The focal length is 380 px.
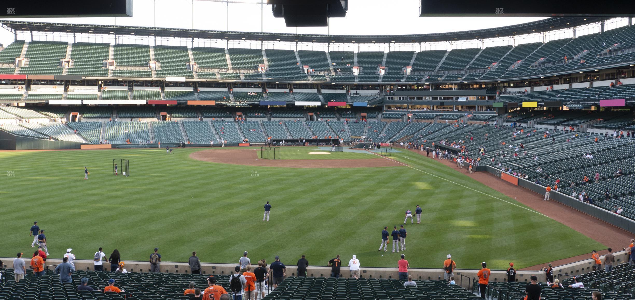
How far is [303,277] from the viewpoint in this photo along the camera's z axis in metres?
16.1

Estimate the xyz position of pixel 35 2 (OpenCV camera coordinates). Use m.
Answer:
(-4.85, -2.54, 6.54)

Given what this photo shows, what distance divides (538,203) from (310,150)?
149 ft

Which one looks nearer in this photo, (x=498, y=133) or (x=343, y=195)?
(x=343, y=195)

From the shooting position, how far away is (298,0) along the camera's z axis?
6.68 m

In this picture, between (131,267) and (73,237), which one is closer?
(131,267)

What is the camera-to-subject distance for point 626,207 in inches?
1102

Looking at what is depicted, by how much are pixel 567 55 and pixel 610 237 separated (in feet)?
180

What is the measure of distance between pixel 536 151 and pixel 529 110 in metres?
26.3

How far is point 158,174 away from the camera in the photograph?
42406mm

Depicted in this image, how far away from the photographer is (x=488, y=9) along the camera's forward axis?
6.23 m

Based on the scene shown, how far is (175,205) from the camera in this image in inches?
1145

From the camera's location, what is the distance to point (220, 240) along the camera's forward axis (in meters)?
22.0

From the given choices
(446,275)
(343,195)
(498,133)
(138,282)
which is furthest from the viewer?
(498,133)

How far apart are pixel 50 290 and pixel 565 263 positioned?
73.7ft

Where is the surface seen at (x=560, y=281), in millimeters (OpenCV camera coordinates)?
(11224, 6064, 17531)

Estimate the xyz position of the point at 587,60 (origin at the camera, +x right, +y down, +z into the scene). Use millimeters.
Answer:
(42116, -13998, 59156)

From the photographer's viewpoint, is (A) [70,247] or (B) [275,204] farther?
(B) [275,204]

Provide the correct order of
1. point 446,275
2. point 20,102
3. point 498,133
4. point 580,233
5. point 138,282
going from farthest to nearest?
point 20,102 > point 498,133 > point 580,233 > point 446,275 > point 138,282

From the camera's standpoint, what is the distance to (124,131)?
260 feet

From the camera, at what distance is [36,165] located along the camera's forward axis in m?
46.8

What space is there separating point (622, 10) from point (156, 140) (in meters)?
82.0

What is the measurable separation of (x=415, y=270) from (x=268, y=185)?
2179 cm
